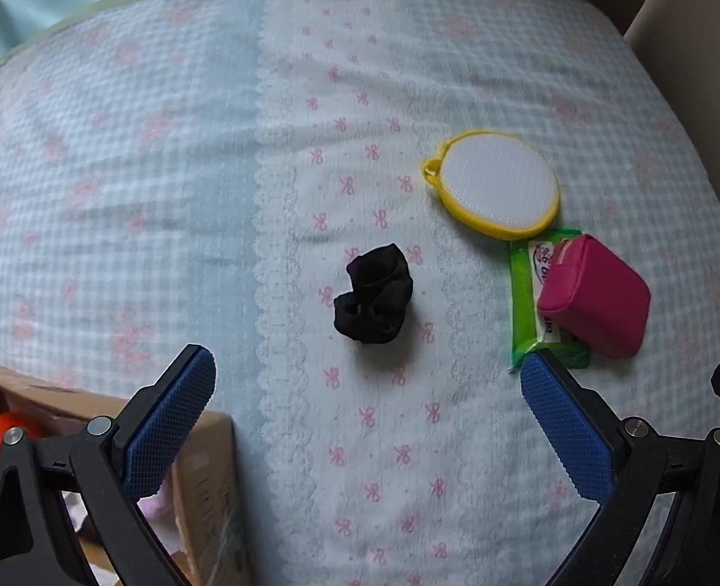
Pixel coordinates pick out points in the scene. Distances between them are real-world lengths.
The point at (373, 477) and the point at (517, 152): distance? Answer in a sentence.
Answer:
As the crow flies, the point at (373, 477) to the point at (517, 152) is 29.4 cm.
Work out how far the point at (125, 41) is from the camera's viewpoint. Tell me briefly.
Answer:
The point at (125, 41) sits 33.3 cm from the camera.
how about the point at (373, 477), is it farther than 10 cm from the camera
Answer yes or no.
Answer:
yes
what's the real distance the point at (86, 287) to the point at (481, 138)
Answer in a sentence.
Answer:
The distance of the point at (86, 287) from the point at (481, 138) is about 39.5 cm.
Estimate how far from the lens the point at (79, 282) is. Answer in a sentence.
Answer:
The estimated depth of the point at (79, 282) from the camera is 27.8 cm.
